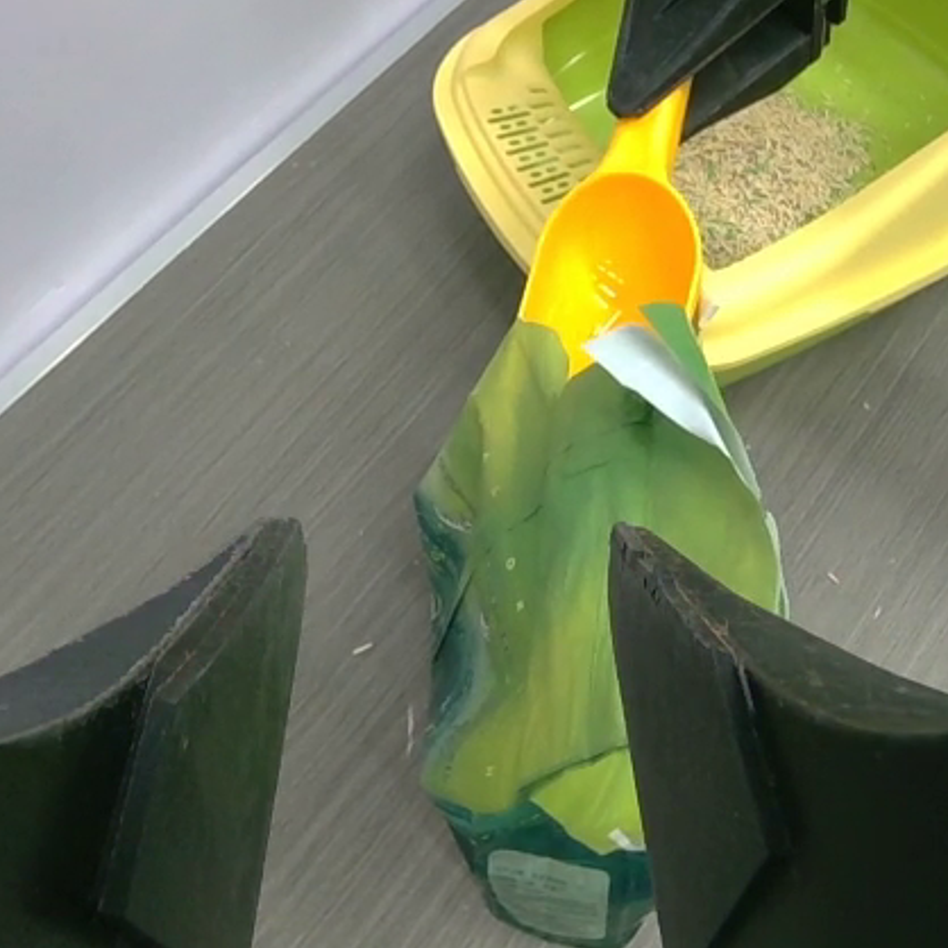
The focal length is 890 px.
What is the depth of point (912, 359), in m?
0.513
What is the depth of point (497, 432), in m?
0.303
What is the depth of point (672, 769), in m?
0.105
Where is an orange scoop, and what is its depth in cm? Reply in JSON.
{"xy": [620, 246], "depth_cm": 31.8}
